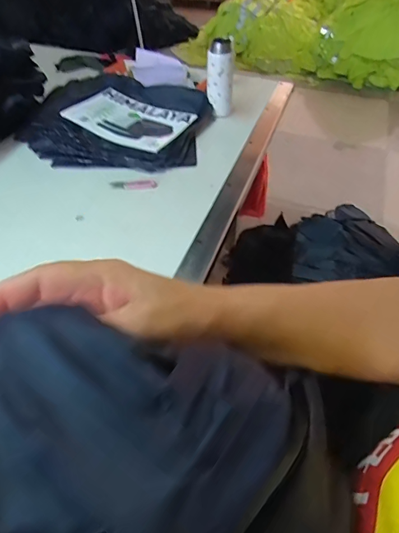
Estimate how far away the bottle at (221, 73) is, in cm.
105.1
